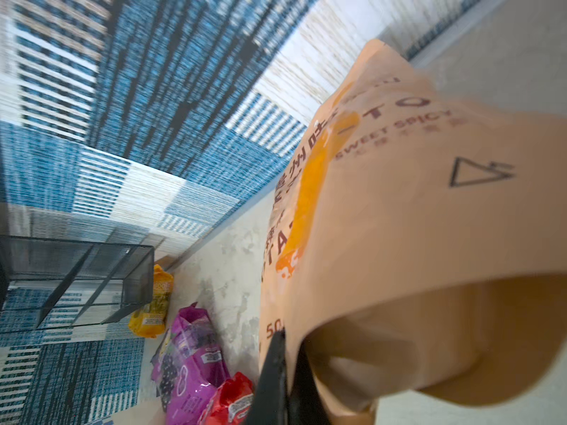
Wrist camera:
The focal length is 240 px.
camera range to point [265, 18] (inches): 9
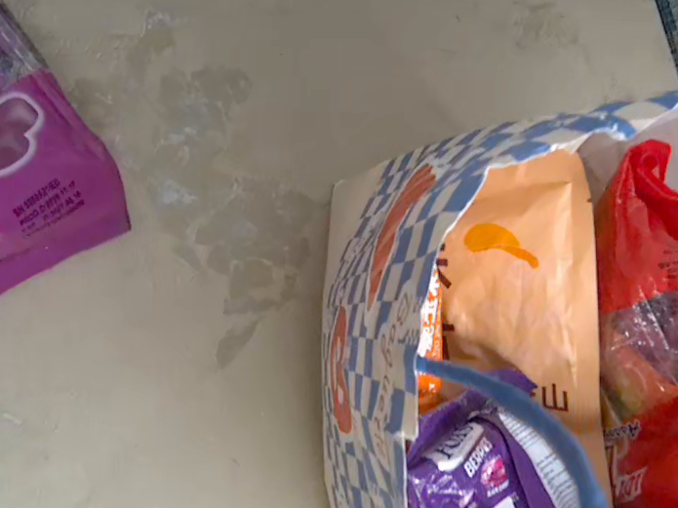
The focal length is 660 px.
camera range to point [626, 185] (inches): 12
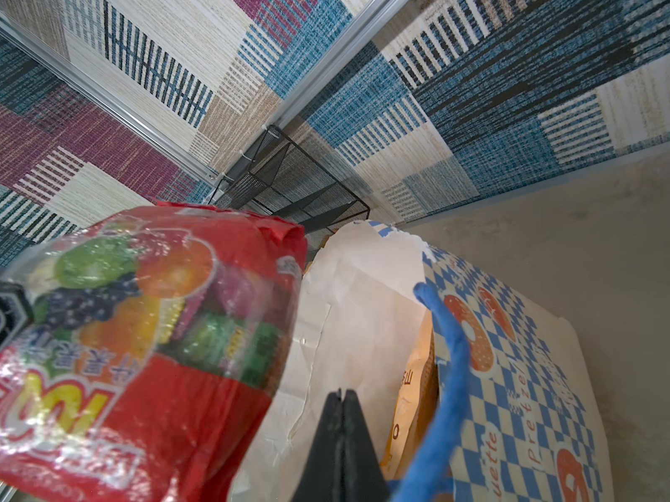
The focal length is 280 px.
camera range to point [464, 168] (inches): 22
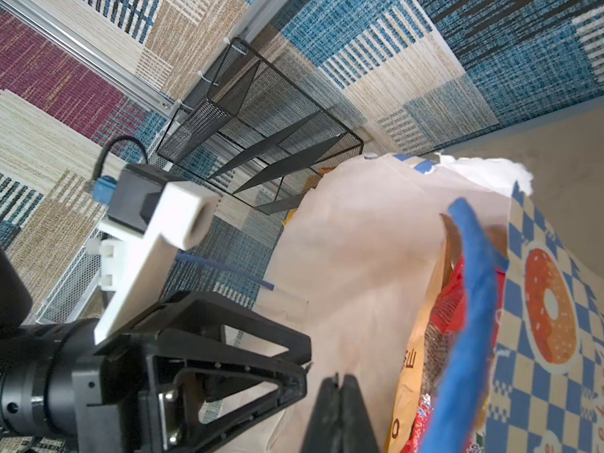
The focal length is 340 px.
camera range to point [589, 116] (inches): 16
